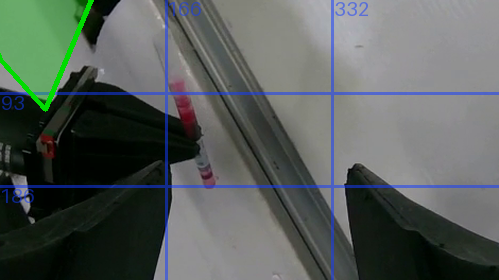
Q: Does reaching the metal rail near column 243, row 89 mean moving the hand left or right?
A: left
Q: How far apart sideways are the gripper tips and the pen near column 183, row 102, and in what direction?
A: 49 mm left
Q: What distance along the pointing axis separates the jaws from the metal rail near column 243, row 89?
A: 213 mm
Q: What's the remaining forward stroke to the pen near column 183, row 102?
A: 88 mm
